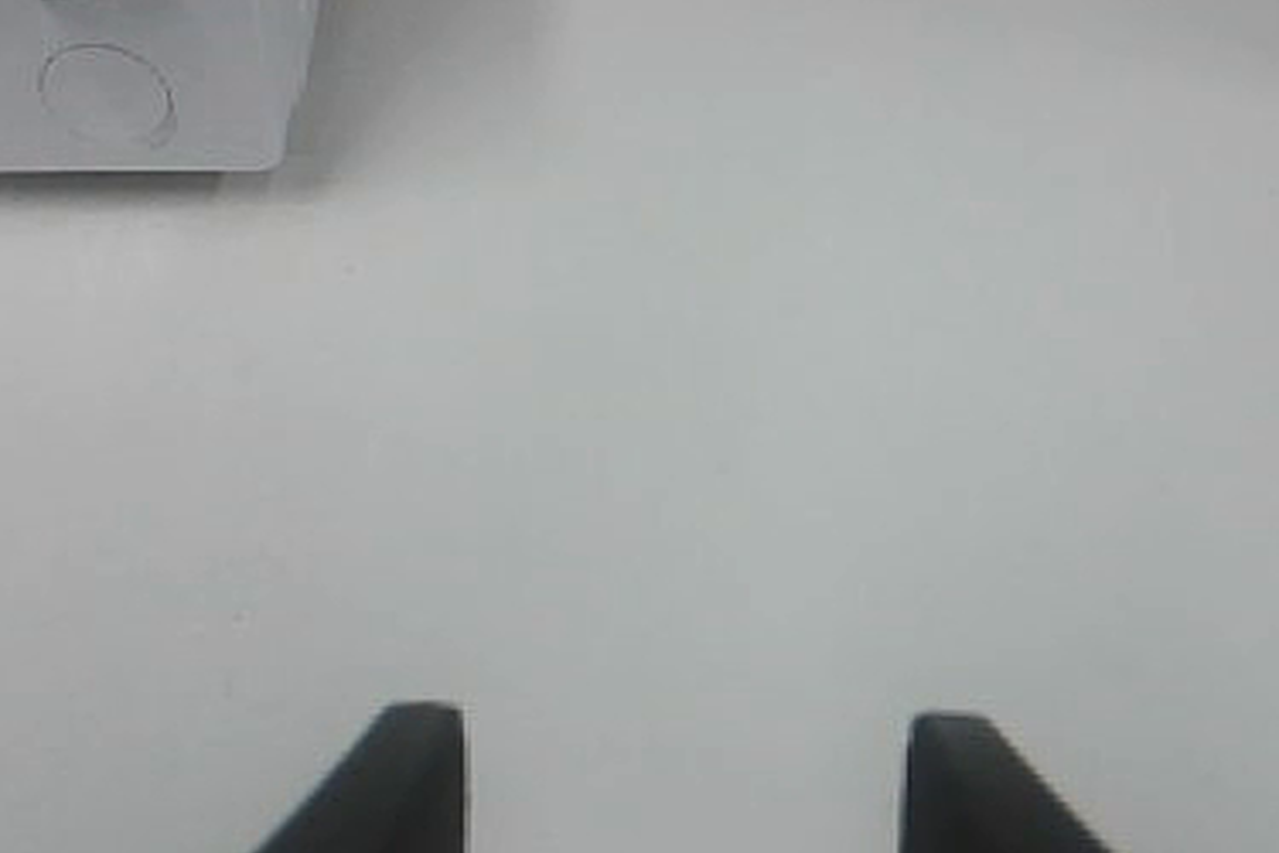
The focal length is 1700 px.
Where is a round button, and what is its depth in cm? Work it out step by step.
Location: (107, 90)
Edge pixels: (42, 97), (172, 97)
Apparent span = 172 - 42 = 130 px
True span ~ 3.6 cm
Depth = focal length * true span / apparent span = 1700 * 3.6 / 130 = 47.1 cm
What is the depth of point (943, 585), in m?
0.435
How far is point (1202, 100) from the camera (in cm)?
57.2
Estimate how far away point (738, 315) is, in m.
0.498
